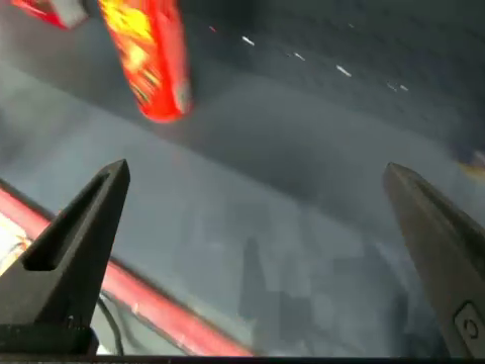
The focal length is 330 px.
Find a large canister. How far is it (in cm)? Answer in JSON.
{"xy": [142, 20], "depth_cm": 28.5}
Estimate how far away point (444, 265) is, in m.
0.087
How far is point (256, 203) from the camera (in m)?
0.343
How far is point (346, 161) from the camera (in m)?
0.369
